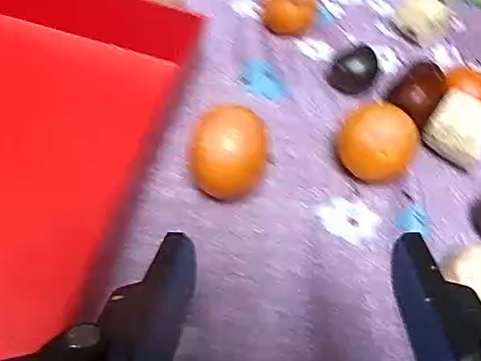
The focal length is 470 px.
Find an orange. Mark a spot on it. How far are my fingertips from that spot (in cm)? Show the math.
Where the fingertips would meet: at (293, 243), depth: about 13.1 cm
Orange: at (378, 138), depth: about 19.7 cm
Forward = object depth - fingertip depth = 19.7 - 13.1 = 6.6 cm
Right of the fingertips: about 3.6 cm
Down from the fingertips: about -2.7 cm
Total distance = sqrt(forward^2 + right^2 + down^2) = sqrt(6.6^2 + 3.6^2 + (-2.7)^2) = 8.0 cm
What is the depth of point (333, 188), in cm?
20.8
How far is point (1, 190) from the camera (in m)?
0.162
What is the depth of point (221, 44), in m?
0.264
